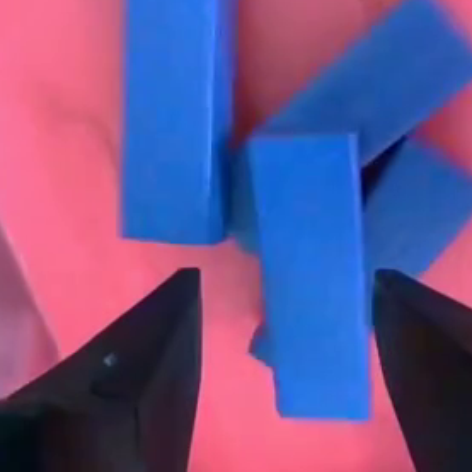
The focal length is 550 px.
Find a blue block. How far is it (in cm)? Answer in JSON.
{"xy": [179, 53], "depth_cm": 13.0}
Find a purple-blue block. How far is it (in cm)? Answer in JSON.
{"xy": [411, 65], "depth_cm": 12.7}
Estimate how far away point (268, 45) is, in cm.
14.8
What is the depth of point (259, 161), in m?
0.124
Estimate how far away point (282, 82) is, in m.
0.150
